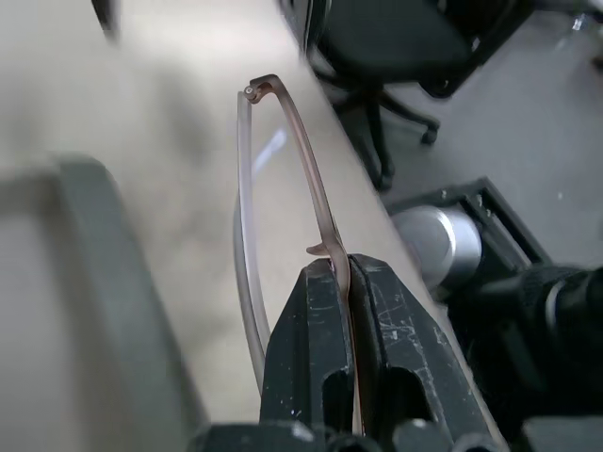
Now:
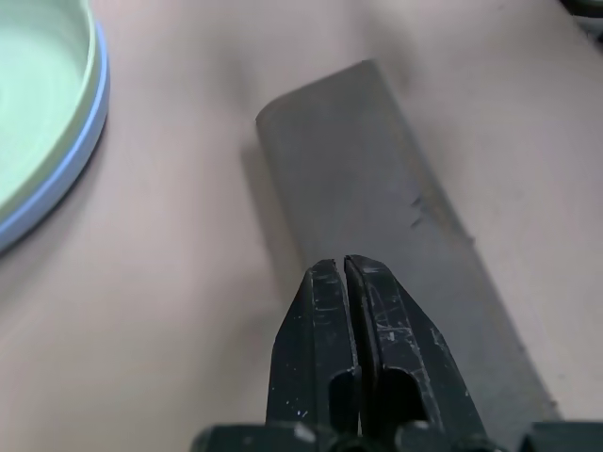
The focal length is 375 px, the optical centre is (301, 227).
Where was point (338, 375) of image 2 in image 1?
on the gripper
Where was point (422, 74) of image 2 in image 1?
[198, 139]
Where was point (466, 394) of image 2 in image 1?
on the gripper
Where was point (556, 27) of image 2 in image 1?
[322, 116]
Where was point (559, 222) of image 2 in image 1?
hidden
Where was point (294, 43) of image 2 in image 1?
[69, 92]
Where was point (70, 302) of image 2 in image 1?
out of view
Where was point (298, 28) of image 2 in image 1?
[77, 78]
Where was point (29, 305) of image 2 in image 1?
out of view
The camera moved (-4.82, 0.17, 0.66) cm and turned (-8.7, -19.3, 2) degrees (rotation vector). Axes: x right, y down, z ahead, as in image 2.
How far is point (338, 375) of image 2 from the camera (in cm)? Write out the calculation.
Match in image 1: it moves with the camera, so can't triangulate
Estimated depth ≈ 6.1 cm
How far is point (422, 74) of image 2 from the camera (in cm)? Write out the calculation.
Match in image 1: (198, 139)
Lens distortion: small
Without the rotation = (198, 139) rotated by (8.7, 19.3, -2) degrees = (321, 82)
Disparity in x = 321 - 422 = -101 px
Pixels from centre = 321 - 301 = 20 px
Depth = (focal length * move right - pixels from centre * move ahead) / disparity = (375 * (-4.82) - 20 * 0.66) / (-101) = (-1807.5 - 13.2) / (-101) = -1820.7 / (-101) = 18.0 cm
